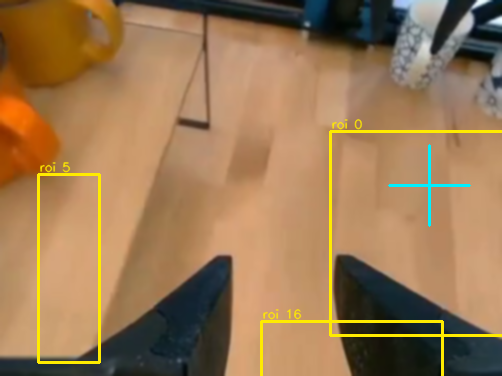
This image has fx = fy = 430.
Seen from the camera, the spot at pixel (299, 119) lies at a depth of fifty-nine centimetres.
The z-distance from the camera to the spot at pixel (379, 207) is fifty-three centimetres.
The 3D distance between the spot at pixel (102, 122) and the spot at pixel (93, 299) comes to seventeen centimetres.
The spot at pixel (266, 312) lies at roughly forty-five centimetres from the camera.
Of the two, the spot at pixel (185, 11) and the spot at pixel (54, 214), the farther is the spot at pixel (185, 11).
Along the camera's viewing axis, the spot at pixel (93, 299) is thirty centimetres out.
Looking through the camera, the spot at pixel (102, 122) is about thirty-eight centimetres away.
